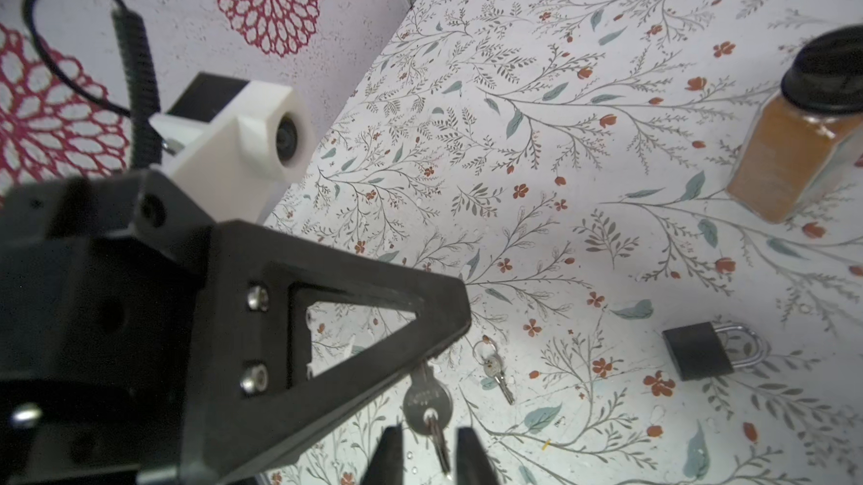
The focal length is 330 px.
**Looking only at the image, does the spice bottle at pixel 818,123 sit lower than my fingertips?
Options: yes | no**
no

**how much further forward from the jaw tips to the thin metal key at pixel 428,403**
0.006m.

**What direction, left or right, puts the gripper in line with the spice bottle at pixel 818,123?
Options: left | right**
right

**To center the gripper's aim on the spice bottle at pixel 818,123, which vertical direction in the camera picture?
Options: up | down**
up

